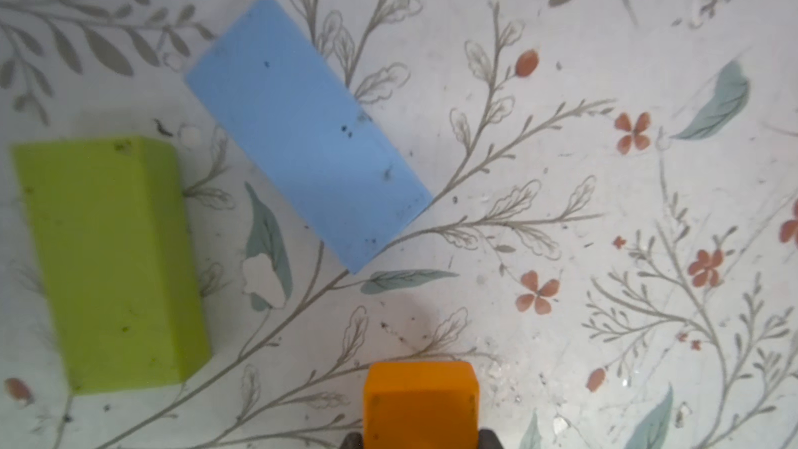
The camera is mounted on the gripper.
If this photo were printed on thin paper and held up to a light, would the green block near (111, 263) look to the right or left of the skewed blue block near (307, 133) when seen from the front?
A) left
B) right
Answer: A)
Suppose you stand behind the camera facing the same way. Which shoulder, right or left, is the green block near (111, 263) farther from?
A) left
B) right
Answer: B)
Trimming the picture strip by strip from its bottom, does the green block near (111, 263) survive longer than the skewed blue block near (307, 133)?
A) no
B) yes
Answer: A)
